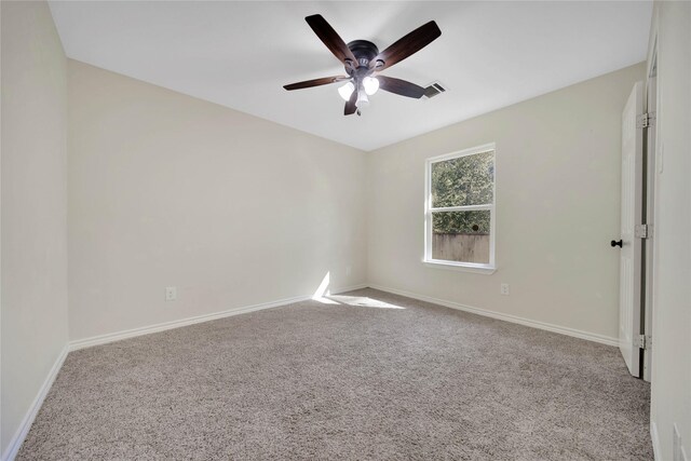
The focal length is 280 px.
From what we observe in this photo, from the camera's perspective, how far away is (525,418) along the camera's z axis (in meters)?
1.43

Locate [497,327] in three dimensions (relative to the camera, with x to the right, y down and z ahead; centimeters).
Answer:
(150, 96, 272)

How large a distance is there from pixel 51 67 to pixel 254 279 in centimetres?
237

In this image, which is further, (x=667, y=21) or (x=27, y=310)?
(x=27, y=310)

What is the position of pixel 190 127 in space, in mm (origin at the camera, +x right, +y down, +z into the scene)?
(-1577, -1044, 2812)

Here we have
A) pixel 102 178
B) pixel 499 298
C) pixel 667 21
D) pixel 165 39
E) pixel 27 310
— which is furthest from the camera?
pixel 499 298

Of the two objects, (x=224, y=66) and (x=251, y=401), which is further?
(x=224, y=66)

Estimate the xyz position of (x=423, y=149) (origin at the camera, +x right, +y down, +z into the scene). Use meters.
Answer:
(1.07, -1.11, 3.78)

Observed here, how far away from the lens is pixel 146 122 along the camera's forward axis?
256 centimetres

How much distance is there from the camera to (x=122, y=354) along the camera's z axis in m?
2.13

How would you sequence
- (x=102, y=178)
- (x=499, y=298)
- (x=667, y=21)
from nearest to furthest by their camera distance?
(x=667, y=21) → (x=102, y=178) → (x=499, y=298)

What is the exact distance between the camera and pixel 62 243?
2.06 m

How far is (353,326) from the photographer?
2.77 metres

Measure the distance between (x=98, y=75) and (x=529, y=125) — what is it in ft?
13.0

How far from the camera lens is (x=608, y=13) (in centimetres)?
170

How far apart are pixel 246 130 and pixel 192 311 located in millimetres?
2079

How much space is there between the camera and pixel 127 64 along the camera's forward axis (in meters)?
2.27

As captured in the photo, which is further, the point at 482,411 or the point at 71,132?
the point at 71,132

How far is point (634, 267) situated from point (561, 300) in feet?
2.83

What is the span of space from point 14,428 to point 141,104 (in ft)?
8.02

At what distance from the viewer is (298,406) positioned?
59.7 inches

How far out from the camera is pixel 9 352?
123 centimetres

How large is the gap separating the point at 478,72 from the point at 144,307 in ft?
11.9
